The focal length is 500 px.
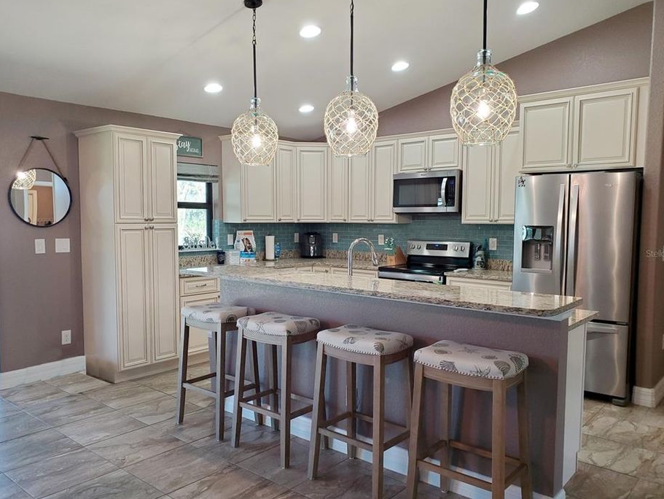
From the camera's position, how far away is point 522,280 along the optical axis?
4.08 m

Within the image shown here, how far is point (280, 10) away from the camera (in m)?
3.46

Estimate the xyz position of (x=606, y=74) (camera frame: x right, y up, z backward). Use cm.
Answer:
(232, 149, -423)

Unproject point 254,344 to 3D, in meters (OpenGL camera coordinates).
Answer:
(-0.53, -0.65, -3.45)

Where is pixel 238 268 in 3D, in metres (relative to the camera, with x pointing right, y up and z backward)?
(-0.69, -0.14, -3.70)

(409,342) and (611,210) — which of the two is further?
(611,210)

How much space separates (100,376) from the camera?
444cm

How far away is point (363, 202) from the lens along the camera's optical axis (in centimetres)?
563

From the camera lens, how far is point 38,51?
137 inches

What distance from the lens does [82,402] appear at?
3.85 metres

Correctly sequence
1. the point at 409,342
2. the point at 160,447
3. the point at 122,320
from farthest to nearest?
the point at 122,320 > the point at 160,447 > the point at 409,342

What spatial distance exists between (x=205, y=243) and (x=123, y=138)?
161 centimetres

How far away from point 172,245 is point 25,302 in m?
1.26

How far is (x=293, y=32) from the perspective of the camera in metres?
3.79

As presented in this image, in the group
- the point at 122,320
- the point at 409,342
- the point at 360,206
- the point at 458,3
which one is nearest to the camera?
the point at 409,342

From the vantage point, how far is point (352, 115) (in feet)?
8.99

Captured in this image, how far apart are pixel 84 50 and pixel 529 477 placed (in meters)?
3.81

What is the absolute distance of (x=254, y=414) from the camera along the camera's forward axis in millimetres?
3508

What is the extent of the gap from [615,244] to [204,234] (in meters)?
3.99

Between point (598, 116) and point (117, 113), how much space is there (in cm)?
412

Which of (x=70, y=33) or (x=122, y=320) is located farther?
(x=122, y=320)

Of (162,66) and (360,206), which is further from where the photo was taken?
(360,206)

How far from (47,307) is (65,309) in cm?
15
